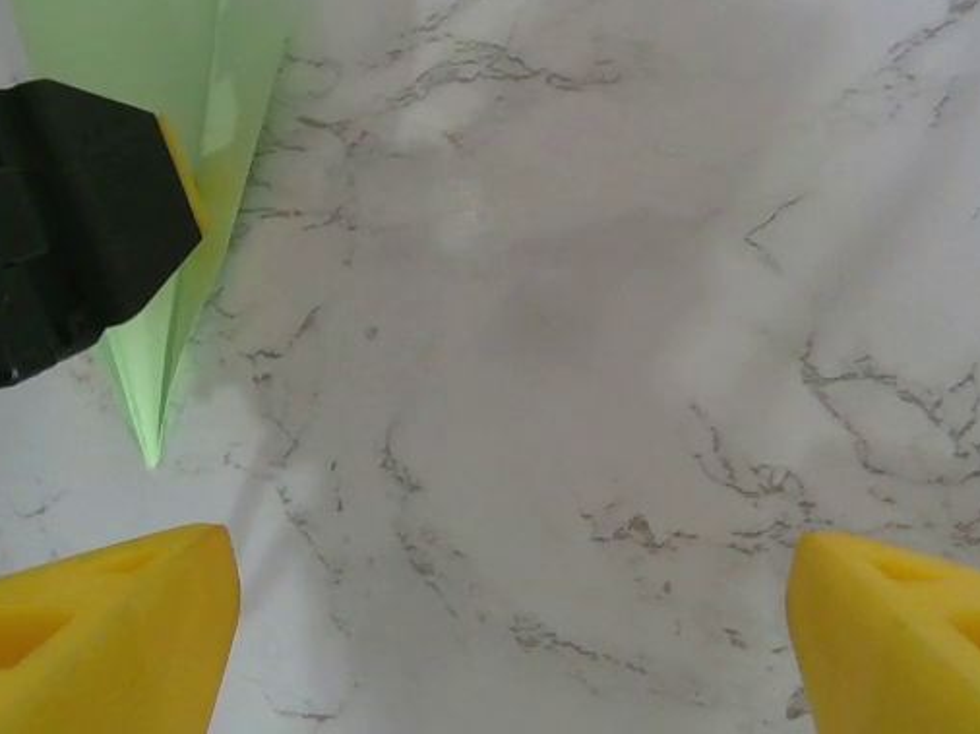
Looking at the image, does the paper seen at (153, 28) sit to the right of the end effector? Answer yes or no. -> no
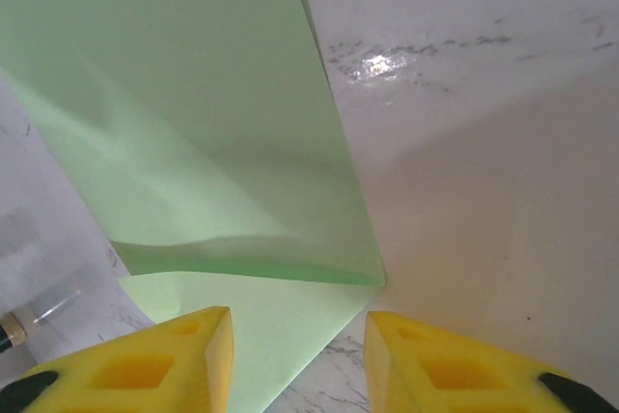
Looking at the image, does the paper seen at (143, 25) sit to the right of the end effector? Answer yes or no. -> no
